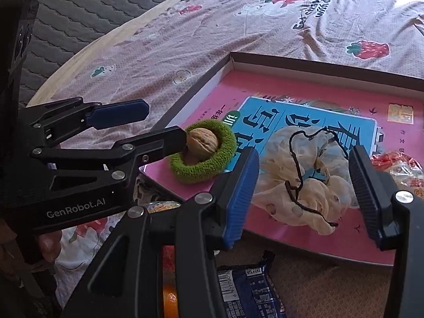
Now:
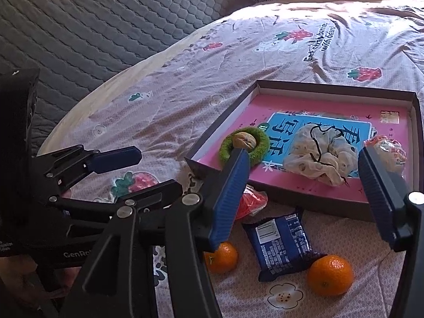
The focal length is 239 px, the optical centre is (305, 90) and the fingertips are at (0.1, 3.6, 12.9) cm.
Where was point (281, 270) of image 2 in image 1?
out of view
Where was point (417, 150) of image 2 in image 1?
out of view
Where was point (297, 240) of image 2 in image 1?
[262, 306]
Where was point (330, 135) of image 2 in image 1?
[319, 142]
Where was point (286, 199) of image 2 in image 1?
[250, 238]
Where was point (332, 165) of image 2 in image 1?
[318, 209]
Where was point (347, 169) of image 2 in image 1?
[341, 206]
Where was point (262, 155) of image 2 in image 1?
[224, 163]
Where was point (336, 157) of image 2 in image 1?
[326, 185]
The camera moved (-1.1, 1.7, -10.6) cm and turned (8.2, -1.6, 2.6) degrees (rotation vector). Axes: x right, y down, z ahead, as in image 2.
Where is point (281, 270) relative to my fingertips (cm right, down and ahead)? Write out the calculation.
In image 1: out of view, so can't triangulate
Depth ≈ 17.4 cm
Right of the camera ≈ -2.2 cm
Down from the camera ≈ 16.7 cm
From the fingertips = (right, down, depth) - fingertips = (-2.2, 16.7, 17.4) - (0.1, 3.6, 12.9) = (-2.3, 13.1, 4.5) cm
Between the fingers? no
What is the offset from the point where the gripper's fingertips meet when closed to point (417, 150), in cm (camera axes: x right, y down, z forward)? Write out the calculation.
In image 1: out of view, so can't triangulate
Depth ≈ 28.6 cm
Right of the camera ≈ 14.8 cm
Down from the camera ≈ 8.0 cm
From the fingertips = (right, down, depth) - fingertips = (14.8, 8.0, 28.6) - (0.1, 3.6, 12.9) = (14.7, 4.4, 15.7) cm
Between the fingers? no
